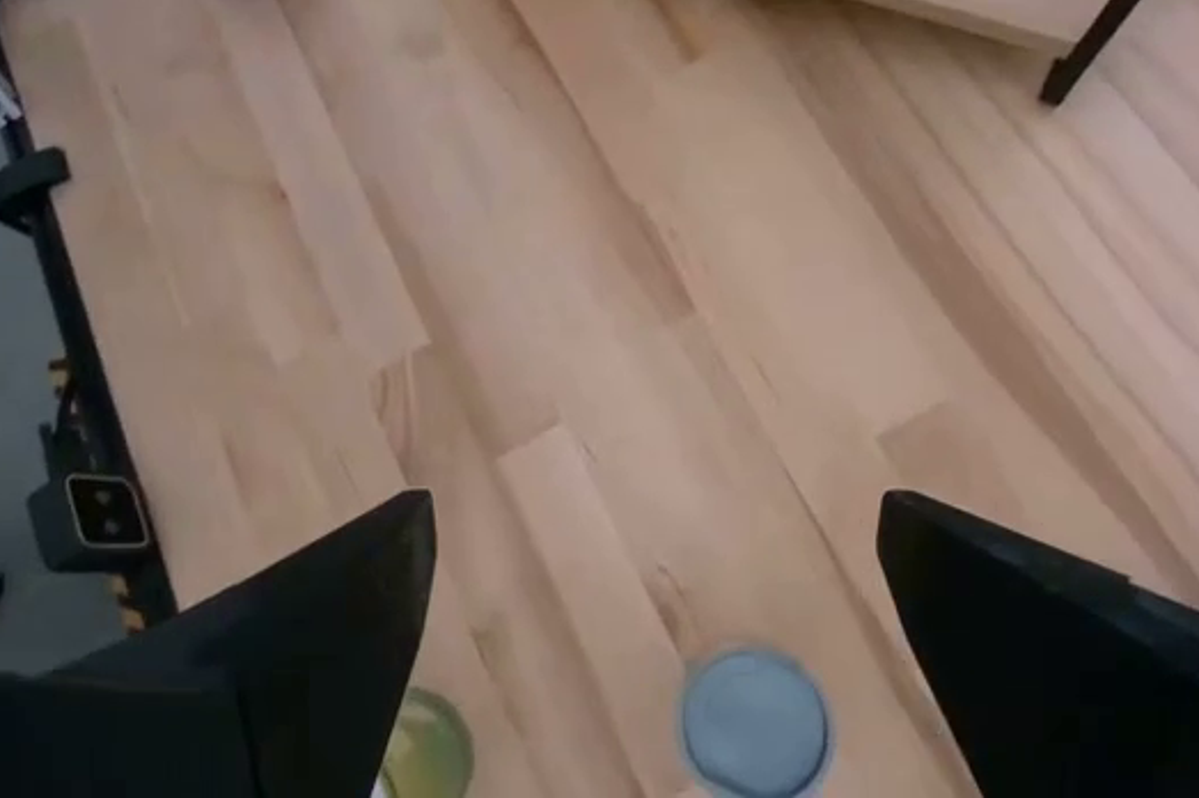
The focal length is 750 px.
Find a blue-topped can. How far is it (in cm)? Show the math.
Position in the image: (755, 714)
Opposite edges: (679, 722), (828, 722)
Size in the image = 828 − 679 = 149 px
Actual size ≈ 6.1 cm
Distance = focal length × actual size / size in the image = 750 × 6.1 / 149 = 30.7 cm
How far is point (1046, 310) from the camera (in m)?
0.382
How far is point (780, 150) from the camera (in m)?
0.424
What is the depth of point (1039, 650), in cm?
7.5
